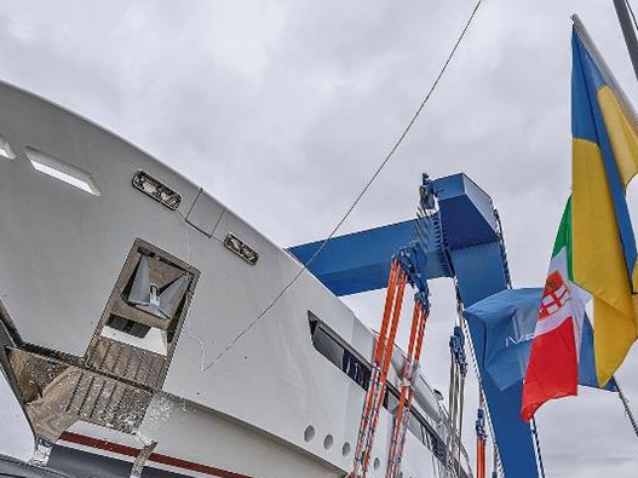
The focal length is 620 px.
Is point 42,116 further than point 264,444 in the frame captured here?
No

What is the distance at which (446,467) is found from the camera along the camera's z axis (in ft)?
35.1

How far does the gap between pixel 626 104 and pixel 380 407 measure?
13.6 ft

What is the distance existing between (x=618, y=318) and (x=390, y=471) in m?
3.77

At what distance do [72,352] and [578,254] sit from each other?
351 centimetres

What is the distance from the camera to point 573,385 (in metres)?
6.01

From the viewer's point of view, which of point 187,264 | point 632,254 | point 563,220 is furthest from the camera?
point 563,220

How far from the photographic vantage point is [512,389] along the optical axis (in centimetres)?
949

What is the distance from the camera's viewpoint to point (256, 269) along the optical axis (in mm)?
5357

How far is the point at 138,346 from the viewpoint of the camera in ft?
15.0

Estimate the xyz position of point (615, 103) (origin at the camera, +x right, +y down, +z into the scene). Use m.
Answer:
(1.80, -0.82, 4.07)

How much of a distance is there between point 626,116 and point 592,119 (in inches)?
15.5

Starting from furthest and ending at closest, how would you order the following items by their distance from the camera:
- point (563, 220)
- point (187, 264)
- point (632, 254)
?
point (563, 220)
point (187, 264)
point (632, 254)

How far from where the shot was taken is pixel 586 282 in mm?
3939

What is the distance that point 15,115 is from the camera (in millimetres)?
4069

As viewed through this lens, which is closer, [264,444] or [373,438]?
[264,444]

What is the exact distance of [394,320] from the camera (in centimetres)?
714

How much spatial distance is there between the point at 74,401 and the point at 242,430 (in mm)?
1474

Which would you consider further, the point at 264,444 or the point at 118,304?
the point at 264,444

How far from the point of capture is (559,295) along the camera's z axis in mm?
6156

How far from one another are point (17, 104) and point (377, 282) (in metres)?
6.51

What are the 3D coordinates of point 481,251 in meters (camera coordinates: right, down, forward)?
(2.48, 0.21, 9.85)

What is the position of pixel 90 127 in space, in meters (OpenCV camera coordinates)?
(-1.64, -0.80, 4.35)
